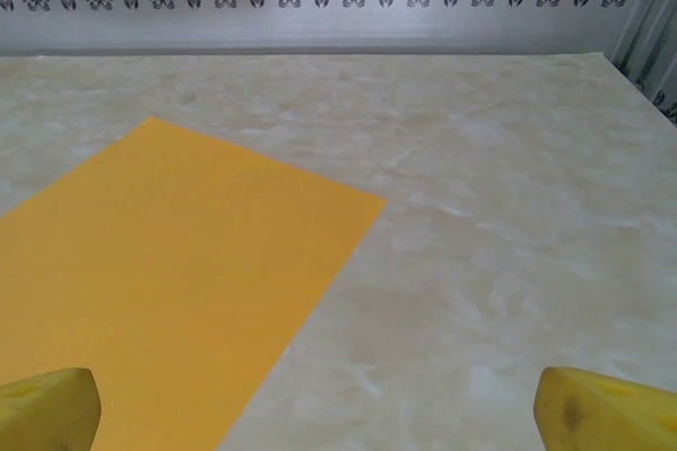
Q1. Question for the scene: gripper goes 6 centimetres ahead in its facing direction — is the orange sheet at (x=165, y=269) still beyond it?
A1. Yep

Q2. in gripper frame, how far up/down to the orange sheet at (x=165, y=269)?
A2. 5.2 centimetres down

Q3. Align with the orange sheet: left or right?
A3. Left

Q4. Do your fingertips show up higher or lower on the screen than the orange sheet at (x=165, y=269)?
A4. Lower

